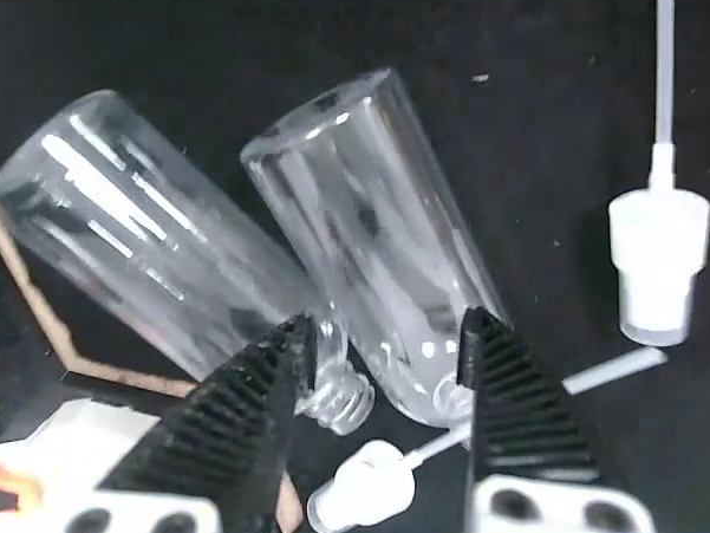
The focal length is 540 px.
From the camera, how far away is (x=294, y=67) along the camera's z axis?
0.480 ft

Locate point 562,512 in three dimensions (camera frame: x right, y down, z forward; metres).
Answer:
(0.029, 0.034, 0.076)

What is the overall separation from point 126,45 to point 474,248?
0.374 ft

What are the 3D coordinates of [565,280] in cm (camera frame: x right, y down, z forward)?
(6.8, 0.5, 17.4)

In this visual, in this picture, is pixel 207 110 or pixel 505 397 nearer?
pixel 505 397

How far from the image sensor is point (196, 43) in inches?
5.63

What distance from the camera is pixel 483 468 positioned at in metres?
0.09

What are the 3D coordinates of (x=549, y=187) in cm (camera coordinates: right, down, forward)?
(5.8, -2.4, 16.1)

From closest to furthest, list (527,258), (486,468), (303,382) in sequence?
(486,468)
(303,382)
(527,258)

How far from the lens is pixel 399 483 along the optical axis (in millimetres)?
202

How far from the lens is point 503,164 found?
0.16 metres

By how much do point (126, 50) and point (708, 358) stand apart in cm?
20.9

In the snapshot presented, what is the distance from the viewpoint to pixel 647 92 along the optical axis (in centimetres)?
15.0

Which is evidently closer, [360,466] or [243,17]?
[243,17]

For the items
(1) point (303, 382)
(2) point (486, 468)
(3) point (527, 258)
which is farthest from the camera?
(3) point (527, 258)

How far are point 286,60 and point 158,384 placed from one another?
121 mm

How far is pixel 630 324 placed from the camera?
0.564ft

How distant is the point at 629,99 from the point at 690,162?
28 mm

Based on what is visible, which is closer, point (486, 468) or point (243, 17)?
point (486, 468)

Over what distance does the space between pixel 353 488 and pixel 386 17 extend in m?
0.16

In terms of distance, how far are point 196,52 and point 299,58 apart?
2.8 cm

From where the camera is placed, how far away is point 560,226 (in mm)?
166

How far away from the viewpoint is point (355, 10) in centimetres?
14.1
